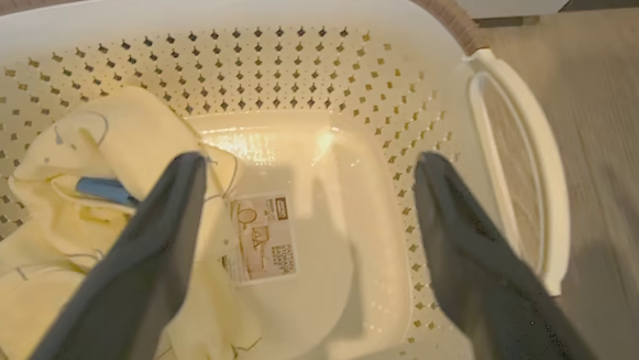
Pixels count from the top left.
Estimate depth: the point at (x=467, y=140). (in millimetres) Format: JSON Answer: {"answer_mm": 272}
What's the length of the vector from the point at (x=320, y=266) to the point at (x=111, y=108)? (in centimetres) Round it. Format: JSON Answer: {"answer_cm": 17}
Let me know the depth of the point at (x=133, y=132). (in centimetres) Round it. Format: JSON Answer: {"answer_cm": 29}
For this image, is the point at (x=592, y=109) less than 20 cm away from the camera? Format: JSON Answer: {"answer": false}
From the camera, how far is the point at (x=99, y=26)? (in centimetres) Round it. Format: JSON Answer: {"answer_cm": 27}
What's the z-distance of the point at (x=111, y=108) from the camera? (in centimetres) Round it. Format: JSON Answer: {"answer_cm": 29}
